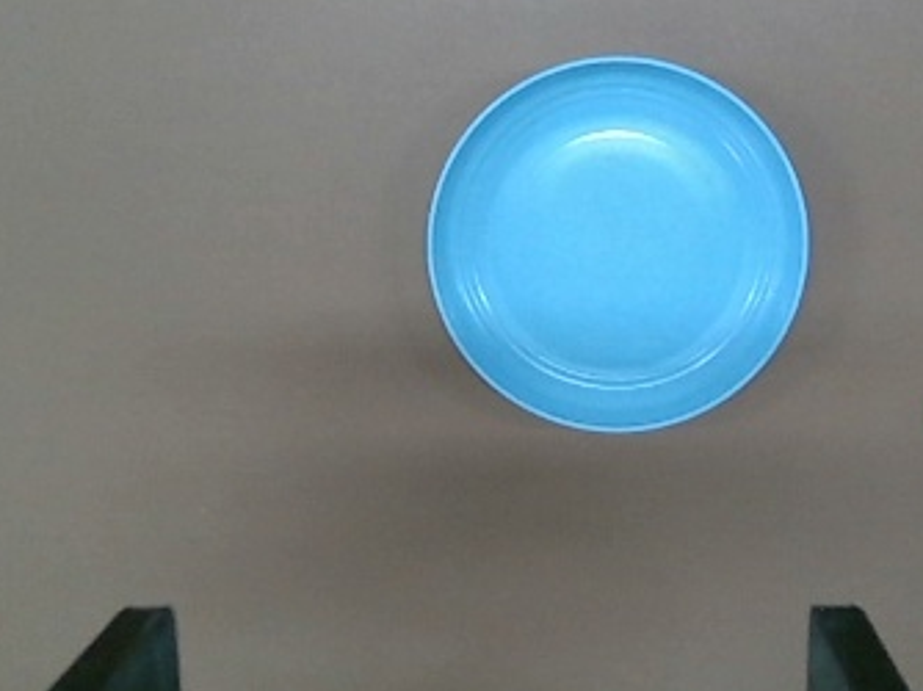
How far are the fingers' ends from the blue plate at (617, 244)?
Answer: about 41.4 cm
